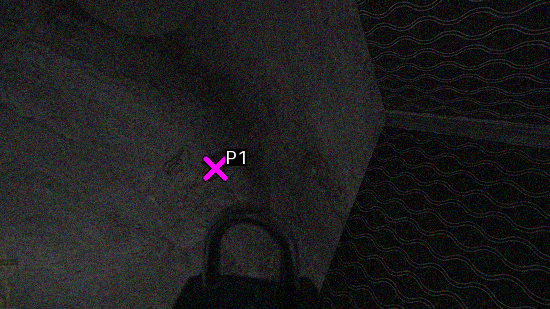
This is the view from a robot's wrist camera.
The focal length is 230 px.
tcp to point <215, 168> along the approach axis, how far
about 19.0 cm
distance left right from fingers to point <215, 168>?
4.3 cm to the left
